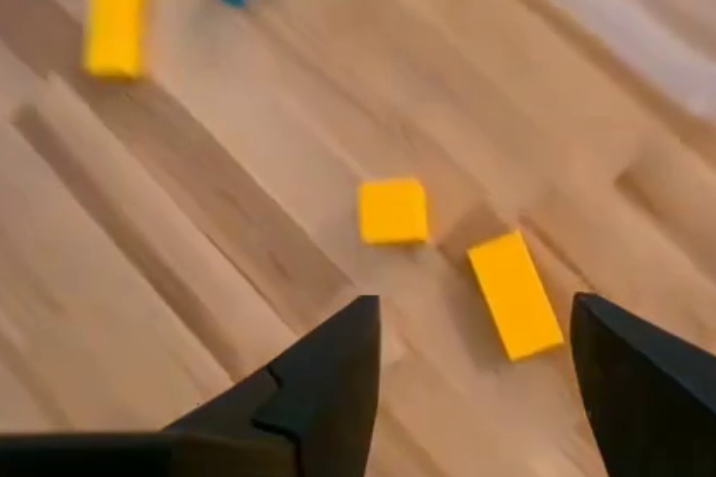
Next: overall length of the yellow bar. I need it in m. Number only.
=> 0.062
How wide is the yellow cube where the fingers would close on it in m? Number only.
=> 0.036
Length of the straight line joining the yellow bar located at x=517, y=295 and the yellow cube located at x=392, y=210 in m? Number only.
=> 0.077
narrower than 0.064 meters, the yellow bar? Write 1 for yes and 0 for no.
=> 1
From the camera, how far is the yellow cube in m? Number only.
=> 0.283
